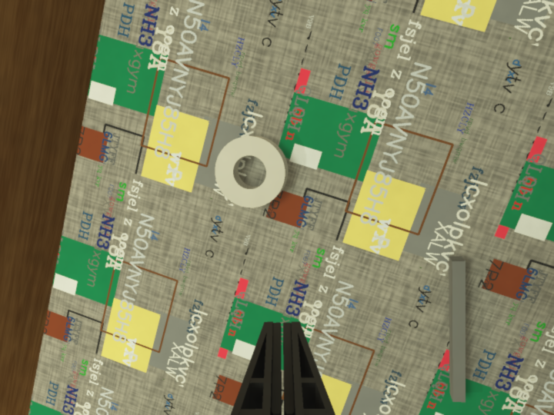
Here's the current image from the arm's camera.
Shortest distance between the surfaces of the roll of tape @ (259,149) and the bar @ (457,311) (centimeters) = 17.0 cm
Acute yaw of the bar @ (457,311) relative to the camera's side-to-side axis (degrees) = 86 deg
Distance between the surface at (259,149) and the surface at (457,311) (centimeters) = 23.8 cm
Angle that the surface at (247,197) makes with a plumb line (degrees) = 90 deg
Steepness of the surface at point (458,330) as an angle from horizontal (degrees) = 0 deg
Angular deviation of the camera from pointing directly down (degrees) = 15 deg
